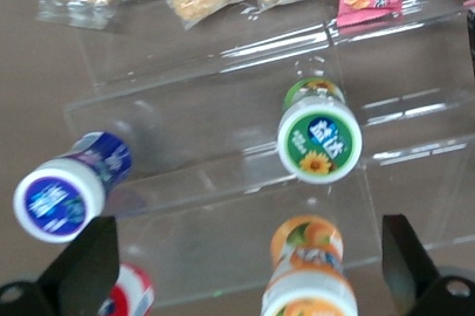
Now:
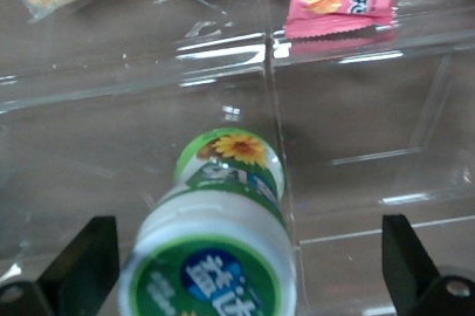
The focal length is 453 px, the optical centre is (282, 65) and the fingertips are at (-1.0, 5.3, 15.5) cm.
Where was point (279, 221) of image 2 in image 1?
[350, 109]
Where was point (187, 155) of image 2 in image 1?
[291, 93]
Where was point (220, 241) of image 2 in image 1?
[325, 113]
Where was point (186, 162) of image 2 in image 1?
[292, 95]
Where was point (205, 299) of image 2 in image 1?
[319, 143]
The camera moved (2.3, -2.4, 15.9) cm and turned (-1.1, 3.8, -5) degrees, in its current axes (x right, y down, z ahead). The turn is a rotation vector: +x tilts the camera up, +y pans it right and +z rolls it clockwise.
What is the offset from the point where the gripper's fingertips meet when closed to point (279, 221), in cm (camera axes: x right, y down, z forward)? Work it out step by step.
Same point in image 1: (350, 109)
Lens distortion: small
With the camera's turn undone = (350, 109) rotated by (1.1, -3.8, 5) degrees = (316, 104)
Shift in y = 104 - 221 = -117 px
Pixels from centre = 104 - 65 = 39 px
Depth = (focal length * move down - pixels from centre * move ahead) / shift = (453 * (-2.4) - 39 * 15.9) / (-117) = (-1087.2 - 620.1) / (-117) = -1707.3 / (-117) = 14.6 cm
Right of the camera = (x - centre x) * depth / focal length = (279 - 282) * 14.6 / 453 = -0.1 cm
Down from the camera = (y - centre y) * depth / focal length = (221 - 65) * 14.6 / 453 = 5.0 cm
Offset = (right, down, depth) - fingertips = (-0.1, 5.0, 14.6) - (-1.0, 5.3, 15.5) = (0.9, -0.3, -0.9) cm
Between the fingers? yes
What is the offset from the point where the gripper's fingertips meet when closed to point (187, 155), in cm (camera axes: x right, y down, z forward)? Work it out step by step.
Same point in image 1: (291, 93)
Lens distortion: small
With the camera's turn undone = (291, 93) rotated by (1.1, -3.8, 5) degrees = (259, 84)
Shift in x = 259 - 187 = 72 px
Pixels from centre = 259 - 282 = -23 px
Depth = (focal length * move right - pixels from centre * move ahead) / shift = (453 * 2.3 - (-23) * 15.9) / 72 = (1041.9 - (-365.7)) / 72 = 1407.6 / 72 = 19.5 cm
Right of the camera = (x - centre x) * depth / focal length = (187 - 282) * 19.5 / 453 = -4.1 cm
Down from the camera = (y - centre y) * depth / focal length = (155 - 65) * 19.5 / 453 = 3.9 cm
Offset = (right, down, depth) - fingertips = (-4.1, 3.9, 19.5) - (-1.0, 5.3, 15.5) = (-3.1, -1.4, 4.0) cm
Between the fingers? no
